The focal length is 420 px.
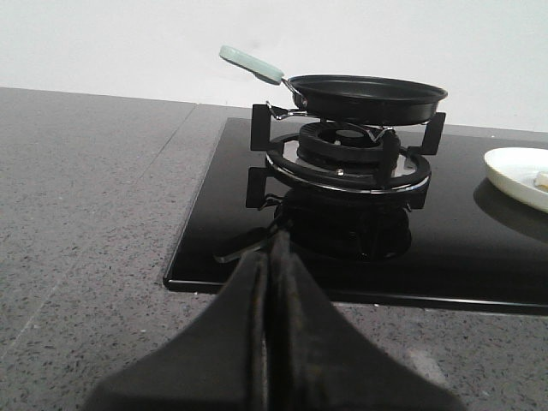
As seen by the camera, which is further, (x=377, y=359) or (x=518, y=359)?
(x=518, y=359)

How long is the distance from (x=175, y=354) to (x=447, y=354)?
19.5 cm

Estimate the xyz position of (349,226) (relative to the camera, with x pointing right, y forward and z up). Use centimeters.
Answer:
(5.9, 33.2, -3.2)

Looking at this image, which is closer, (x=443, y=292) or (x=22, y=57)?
(x=443, y=292)

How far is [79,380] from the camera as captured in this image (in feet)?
0.609

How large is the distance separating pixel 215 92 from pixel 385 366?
0.687 metres

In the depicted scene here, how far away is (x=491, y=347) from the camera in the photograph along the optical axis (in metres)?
0.226

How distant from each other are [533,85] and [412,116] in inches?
18.55

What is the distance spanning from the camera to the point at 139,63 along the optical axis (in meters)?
0.693

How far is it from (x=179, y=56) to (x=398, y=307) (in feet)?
1.874

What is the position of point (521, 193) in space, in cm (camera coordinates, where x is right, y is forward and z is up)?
(22.9, 39.3, -0.6)

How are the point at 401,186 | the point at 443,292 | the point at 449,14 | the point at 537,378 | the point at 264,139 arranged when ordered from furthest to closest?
the point at 449,14, the point at 264,139, the point at 401,186, the point at 443,292, the point at 537,378

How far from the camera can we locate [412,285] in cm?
26.6

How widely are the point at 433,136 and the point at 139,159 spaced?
12.83 inches

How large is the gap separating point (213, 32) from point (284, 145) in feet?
0.955

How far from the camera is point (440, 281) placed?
0.898 feet

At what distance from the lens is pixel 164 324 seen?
0.221m

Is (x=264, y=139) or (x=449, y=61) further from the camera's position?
(x=449, y=61)

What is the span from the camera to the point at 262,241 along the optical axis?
30.0 centimetres

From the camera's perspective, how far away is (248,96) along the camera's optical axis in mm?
719

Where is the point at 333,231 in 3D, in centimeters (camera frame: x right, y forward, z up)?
(4.5, 32.3, -3.5)

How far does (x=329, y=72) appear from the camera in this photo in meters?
0.704

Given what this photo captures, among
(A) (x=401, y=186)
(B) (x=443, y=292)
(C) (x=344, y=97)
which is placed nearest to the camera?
(B) (x=443, y=292)
